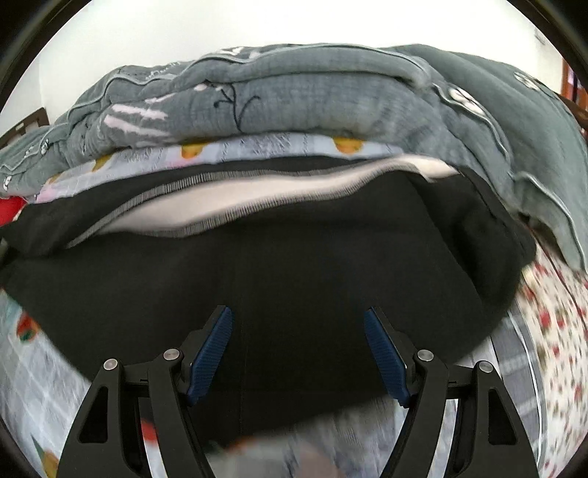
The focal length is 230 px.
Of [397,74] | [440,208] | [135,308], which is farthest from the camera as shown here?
[397,74]

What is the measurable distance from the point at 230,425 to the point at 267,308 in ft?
0.24

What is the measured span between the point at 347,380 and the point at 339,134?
31.5 centimetres

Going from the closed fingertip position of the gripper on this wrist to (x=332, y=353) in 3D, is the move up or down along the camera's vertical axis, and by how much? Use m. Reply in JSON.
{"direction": "down", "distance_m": 0.020}

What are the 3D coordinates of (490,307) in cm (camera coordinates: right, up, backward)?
(12.8, -3.8, -10.7)

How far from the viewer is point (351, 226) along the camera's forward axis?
0.17 meters

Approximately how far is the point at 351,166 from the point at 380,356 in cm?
19.1

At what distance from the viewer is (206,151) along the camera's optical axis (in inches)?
12.26

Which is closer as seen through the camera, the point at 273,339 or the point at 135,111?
the point at 273,339

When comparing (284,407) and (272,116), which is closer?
(284,407)

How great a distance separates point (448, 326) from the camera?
11.0cm

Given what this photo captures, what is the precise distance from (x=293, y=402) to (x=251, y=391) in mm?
23

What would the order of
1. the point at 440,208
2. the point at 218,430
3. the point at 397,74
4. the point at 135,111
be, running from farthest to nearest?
the point at 135,111 → the point at 397,74 → the point at 440,208 → the point at 218,430

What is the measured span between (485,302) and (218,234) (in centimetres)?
20.4

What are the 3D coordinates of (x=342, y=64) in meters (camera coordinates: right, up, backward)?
(0.058, 0.243, -0.219)

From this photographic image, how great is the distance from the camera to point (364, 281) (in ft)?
0.46

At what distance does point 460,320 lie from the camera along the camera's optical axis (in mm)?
110

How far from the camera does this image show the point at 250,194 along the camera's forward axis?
7.22 inches

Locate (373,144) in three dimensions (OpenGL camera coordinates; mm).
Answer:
(111, 156, -295)

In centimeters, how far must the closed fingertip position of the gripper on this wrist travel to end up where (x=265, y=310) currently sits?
2.0

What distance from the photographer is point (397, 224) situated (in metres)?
0.17

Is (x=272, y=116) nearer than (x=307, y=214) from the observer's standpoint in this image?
No

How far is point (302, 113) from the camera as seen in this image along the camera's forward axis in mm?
275

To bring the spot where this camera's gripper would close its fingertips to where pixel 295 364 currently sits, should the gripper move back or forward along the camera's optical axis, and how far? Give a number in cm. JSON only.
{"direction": "back", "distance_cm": 1.9}

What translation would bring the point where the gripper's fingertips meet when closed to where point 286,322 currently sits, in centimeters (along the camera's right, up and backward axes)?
(-0.8, -0.4, 0.4)

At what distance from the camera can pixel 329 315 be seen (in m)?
0.13

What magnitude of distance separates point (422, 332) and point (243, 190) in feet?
0.56
